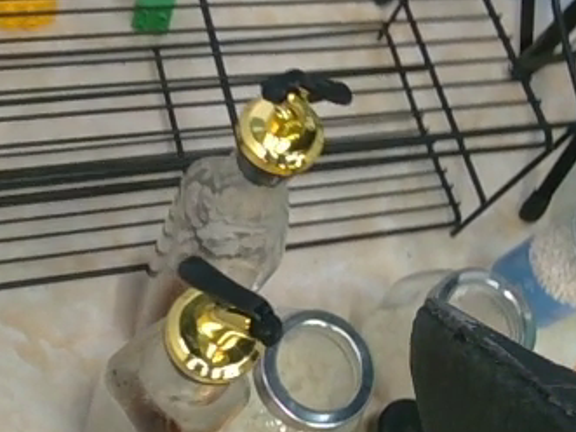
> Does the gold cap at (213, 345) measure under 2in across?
Yes.
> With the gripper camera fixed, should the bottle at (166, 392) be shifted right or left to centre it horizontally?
Right.
